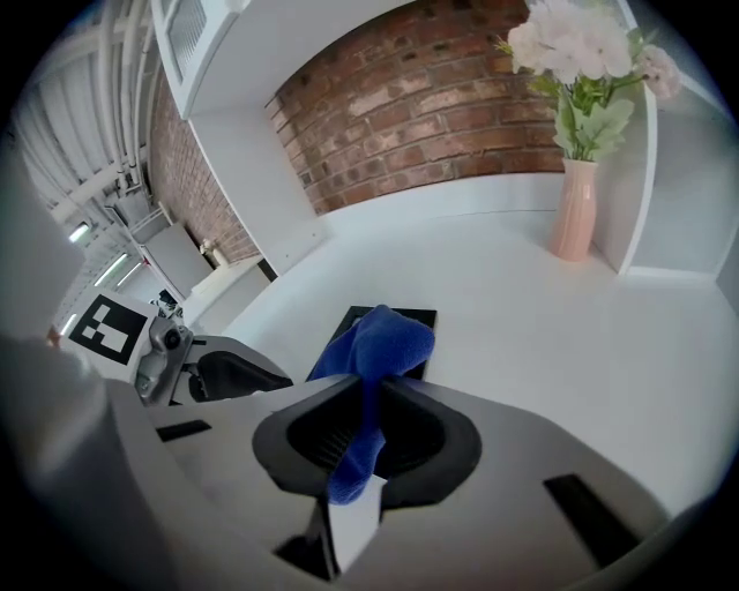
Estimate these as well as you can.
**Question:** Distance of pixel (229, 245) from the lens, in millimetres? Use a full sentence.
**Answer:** The distance from the camera to pixel (229, 245) is 1223 mm.

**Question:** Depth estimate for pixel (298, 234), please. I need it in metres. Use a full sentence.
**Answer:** From the lens, pixel (298, 234) is about 0.520 m away.

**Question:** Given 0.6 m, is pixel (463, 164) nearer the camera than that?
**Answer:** yes

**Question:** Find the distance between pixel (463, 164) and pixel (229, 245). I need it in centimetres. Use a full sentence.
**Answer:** The actual distance between pixel (463, 164) and pixel (229, 245) is close to 167.9 cm.

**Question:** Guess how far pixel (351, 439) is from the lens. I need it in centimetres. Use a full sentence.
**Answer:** In this image, the depth of pixel (351, 439) is roughly 8.1 cm.

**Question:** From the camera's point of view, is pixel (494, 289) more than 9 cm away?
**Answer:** yes

